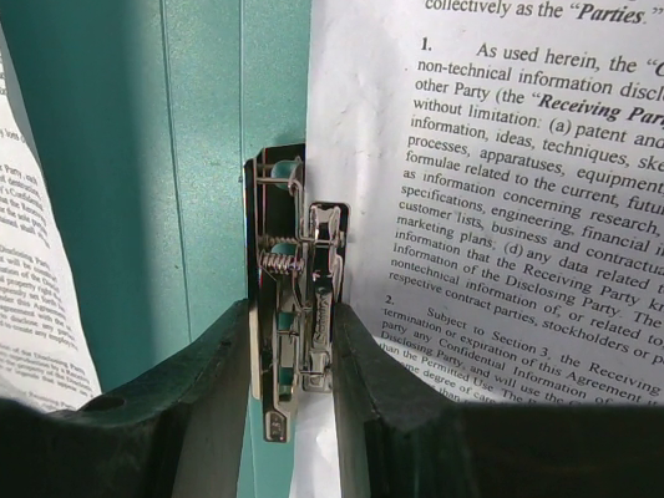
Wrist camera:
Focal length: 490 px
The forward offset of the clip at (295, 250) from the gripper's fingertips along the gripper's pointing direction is 0.6 cm.
